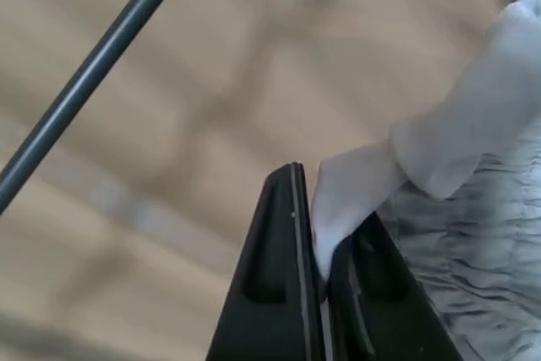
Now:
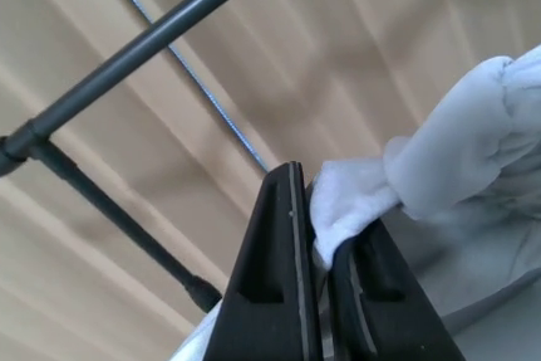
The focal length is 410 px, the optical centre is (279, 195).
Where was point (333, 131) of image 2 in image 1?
[222, 182]
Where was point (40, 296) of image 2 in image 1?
out of view
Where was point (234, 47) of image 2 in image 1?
[101, 142]
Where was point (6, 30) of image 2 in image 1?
out of view
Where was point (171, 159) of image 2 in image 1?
[77, 264]
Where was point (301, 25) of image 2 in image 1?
[157, 104]
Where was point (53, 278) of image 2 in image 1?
out of view
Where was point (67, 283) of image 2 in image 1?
out of view
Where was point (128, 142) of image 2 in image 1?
[26, 265]
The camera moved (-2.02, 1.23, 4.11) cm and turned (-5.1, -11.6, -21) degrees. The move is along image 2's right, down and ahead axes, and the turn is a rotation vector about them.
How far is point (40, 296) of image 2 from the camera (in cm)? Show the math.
In image 1: out of view, so can't triangulate
Depth ≈ 87.8 cm
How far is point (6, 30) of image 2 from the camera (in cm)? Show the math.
In image 1: out of view, so can't triangulate
Depth ≈ 53.3 cm
